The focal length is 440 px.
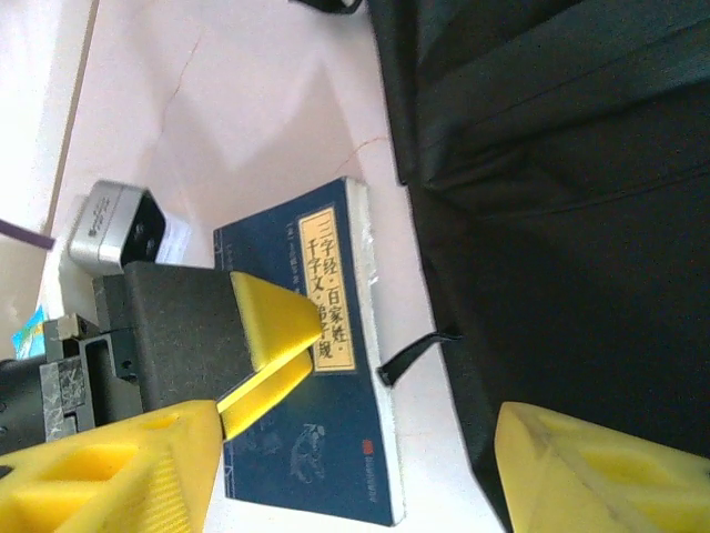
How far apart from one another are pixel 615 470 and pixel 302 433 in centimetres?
20.8

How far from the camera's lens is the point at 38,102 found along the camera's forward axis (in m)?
0.492

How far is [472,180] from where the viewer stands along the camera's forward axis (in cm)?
17.7

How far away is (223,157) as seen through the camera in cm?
33.4

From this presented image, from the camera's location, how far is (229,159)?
32.9 cm

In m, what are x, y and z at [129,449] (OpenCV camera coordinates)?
(-0.037, 0.030, 0.071)

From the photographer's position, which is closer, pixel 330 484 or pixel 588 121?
pixel 588 121

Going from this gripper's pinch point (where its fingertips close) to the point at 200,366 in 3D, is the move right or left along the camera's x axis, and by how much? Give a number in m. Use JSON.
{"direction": "left", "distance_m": 0.049}

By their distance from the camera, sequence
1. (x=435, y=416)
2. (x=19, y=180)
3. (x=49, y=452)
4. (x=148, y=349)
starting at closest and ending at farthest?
(x=49, y=452) → (x=148, y=349) → (x=435, y=416) → (x=19, y=180)

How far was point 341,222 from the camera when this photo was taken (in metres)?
0.245

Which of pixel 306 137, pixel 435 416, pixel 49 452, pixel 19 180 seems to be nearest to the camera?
pixel 49 452

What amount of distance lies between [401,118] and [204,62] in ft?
0.796

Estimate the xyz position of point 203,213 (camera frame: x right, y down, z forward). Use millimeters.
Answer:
(-116, -40, 340)

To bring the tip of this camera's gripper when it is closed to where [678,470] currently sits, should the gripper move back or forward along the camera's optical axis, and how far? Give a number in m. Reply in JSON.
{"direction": "back", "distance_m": 0.030}

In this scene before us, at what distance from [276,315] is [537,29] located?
137mm

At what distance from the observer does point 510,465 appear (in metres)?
0.086

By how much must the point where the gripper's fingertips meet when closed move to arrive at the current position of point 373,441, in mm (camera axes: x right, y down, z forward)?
(10, 59, 135)

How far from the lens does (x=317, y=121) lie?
28.4 centimetres

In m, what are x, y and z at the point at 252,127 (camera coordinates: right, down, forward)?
(-0.073, -0.101, 0.318)

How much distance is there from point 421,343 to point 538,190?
0.254 ft

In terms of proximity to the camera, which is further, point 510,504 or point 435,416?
point 435,416

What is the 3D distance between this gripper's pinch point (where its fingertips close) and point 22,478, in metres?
0.058

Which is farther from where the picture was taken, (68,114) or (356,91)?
(68,114)

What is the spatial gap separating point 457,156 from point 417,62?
48 mm

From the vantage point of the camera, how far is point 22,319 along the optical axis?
50.9 centimetres

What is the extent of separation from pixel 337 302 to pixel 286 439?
3.60 inches

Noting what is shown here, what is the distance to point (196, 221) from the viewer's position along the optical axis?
344 millimetres
